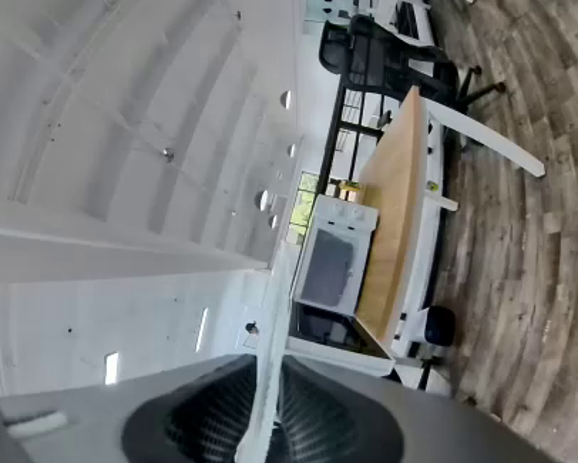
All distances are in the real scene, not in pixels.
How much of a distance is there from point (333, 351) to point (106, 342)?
377.9cm

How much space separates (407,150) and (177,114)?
11.315 ft

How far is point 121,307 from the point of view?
8.910 ft

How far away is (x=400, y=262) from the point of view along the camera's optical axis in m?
0.561

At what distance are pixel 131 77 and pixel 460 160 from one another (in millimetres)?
3431

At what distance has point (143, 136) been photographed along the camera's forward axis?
2371 mm

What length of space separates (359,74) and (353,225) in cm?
92.6

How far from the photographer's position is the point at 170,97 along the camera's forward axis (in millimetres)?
2632

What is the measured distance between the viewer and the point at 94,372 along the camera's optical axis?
2048 mm

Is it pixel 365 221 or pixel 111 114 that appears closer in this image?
pixel 365 221

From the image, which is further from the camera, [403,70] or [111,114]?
[111,114]

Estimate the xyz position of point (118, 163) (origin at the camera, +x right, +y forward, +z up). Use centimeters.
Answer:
(-207.1, 213.6, 89.1)

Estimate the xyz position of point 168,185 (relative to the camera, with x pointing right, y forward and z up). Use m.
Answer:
(-1.959, 3.182, 0.781)

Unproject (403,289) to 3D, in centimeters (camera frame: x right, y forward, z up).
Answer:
(32.2, 55.3, -15.7)

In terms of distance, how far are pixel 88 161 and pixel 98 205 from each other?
0.545 metres

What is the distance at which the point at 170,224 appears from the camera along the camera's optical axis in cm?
344.2

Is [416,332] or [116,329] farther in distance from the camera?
[116,329]

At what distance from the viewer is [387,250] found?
643 mm

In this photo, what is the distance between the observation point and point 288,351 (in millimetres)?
384

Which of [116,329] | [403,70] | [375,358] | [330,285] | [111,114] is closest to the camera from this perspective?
[375,358]

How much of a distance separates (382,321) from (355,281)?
23.6 centimetres

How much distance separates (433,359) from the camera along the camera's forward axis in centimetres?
104.8

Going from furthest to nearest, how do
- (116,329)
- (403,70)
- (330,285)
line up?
(116,329), (403,70), (330,285)
